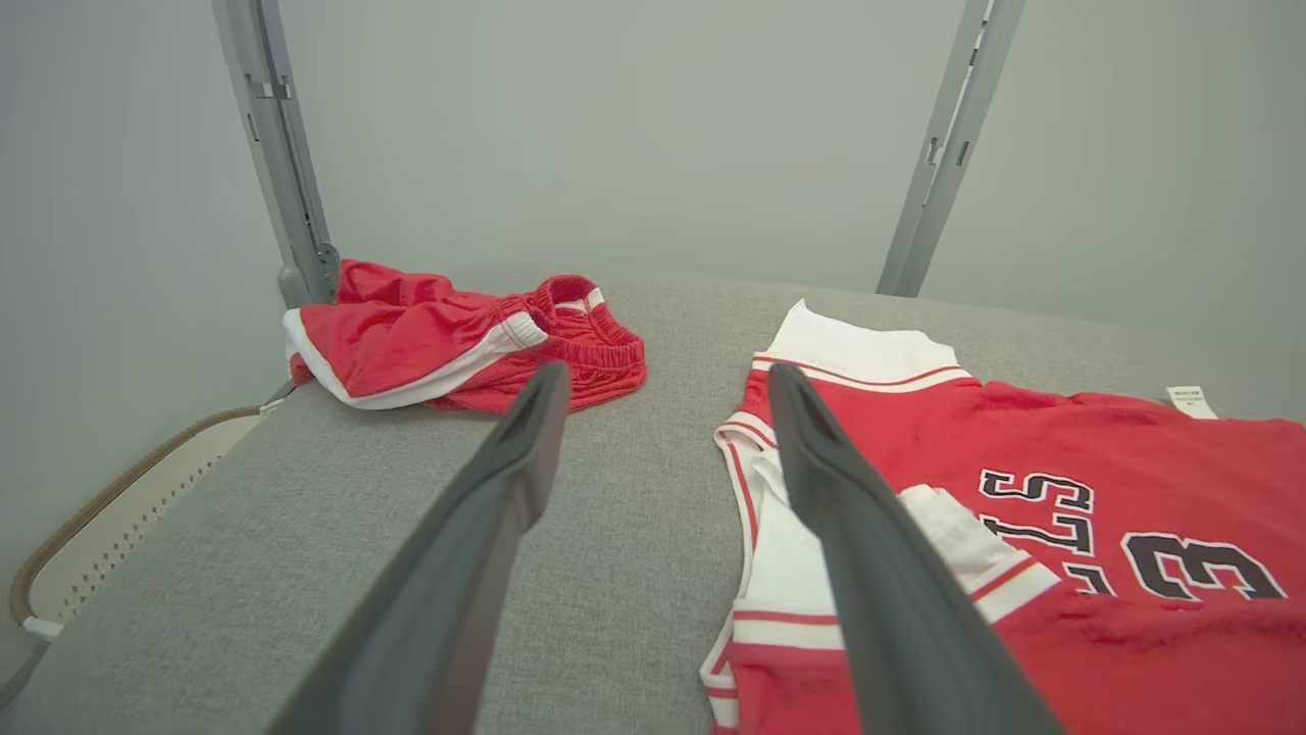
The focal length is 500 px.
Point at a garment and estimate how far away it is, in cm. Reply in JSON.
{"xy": [414, 340], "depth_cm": 31.9}
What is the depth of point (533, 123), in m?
0.76
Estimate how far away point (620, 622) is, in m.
0.22
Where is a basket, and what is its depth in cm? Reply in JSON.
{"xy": [197, 452], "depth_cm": 58.3}
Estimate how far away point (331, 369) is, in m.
0.32
